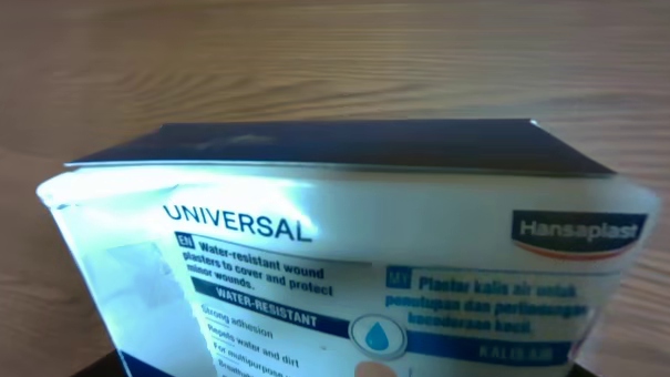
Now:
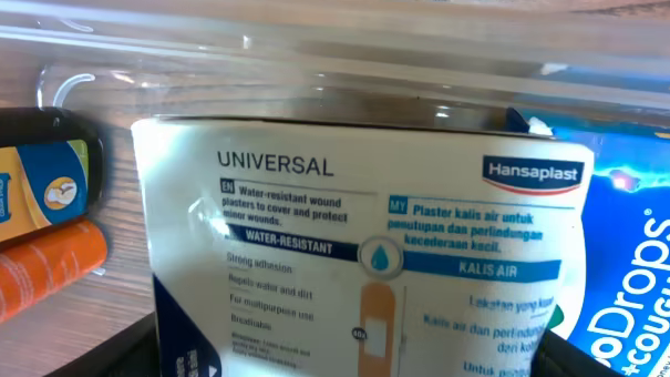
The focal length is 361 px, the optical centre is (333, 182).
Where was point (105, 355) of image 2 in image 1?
on the gripper
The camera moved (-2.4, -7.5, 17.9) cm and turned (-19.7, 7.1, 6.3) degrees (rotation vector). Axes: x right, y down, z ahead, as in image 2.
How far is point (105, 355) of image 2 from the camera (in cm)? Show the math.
In image 1: it moves with the camera, so can't triangulate
Depth by eye ≈ 6.2 cm
